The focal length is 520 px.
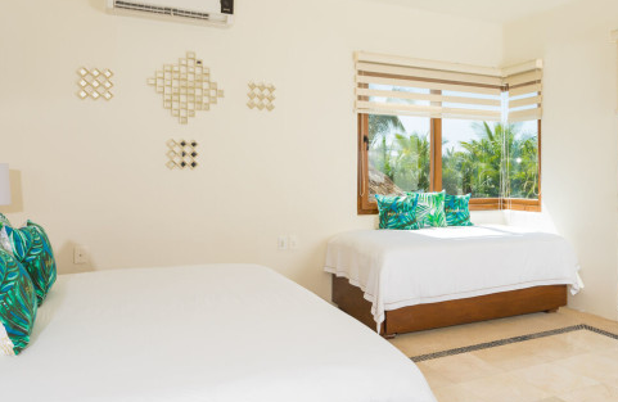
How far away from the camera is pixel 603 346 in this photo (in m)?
3.20

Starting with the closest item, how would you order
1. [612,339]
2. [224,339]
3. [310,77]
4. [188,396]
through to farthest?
[188,396], [224,339], [612,339], [310,77]

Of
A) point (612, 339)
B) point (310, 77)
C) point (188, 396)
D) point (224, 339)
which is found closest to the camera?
point (188, 396)

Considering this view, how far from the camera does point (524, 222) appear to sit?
455 centimetres

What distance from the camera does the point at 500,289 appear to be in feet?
11.9

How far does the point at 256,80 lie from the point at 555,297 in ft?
9.31

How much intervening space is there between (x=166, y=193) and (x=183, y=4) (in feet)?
4.19

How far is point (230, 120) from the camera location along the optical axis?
382cm

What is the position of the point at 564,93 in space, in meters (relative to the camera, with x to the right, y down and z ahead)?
(2.13, -0.90, 4.03)

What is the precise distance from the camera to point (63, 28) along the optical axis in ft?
11.3

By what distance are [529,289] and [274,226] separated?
1.99 meters

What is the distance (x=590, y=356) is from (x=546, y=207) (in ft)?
5.21

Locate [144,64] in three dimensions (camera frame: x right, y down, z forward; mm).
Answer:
(-1106, -936, 3609)

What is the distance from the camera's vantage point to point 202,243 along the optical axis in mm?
3807

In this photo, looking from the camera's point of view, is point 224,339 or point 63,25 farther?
point 63,25

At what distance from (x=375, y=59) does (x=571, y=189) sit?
1941mm

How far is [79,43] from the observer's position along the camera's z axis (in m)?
3.48

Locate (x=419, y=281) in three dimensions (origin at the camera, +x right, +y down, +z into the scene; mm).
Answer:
(739, 533, 3396)

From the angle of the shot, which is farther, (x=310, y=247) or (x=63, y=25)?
(x=310, y=247)

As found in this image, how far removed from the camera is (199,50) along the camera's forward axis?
3.72 meters

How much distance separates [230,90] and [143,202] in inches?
39.0

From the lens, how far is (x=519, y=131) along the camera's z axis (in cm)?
461

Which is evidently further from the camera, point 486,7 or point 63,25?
point 486,7
